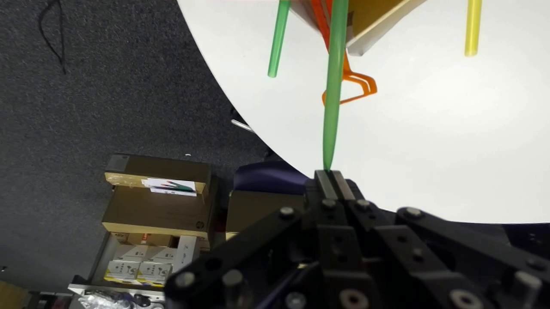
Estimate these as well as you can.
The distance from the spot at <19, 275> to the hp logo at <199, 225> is 4.82 meters.
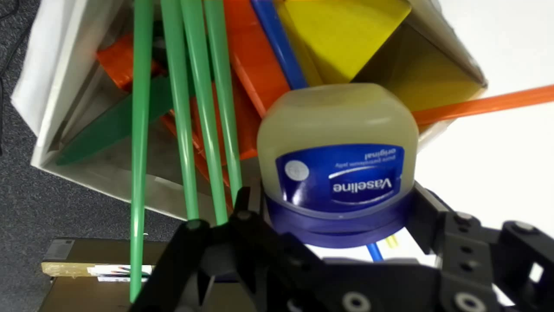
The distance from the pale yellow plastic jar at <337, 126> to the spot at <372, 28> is 0.06 meters.
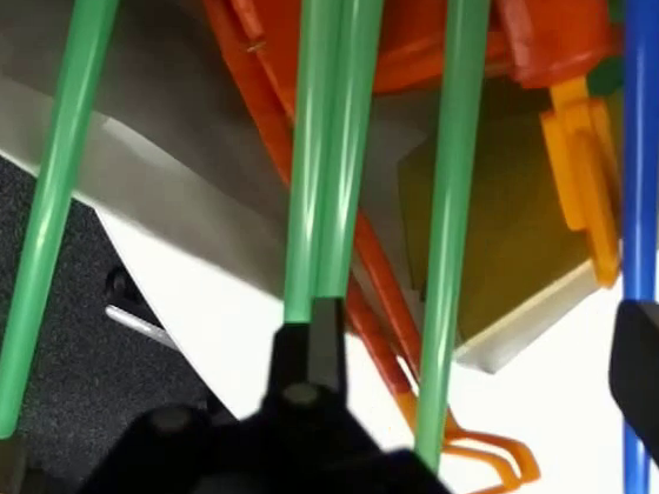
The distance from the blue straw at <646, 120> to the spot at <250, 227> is 0.10 meters.
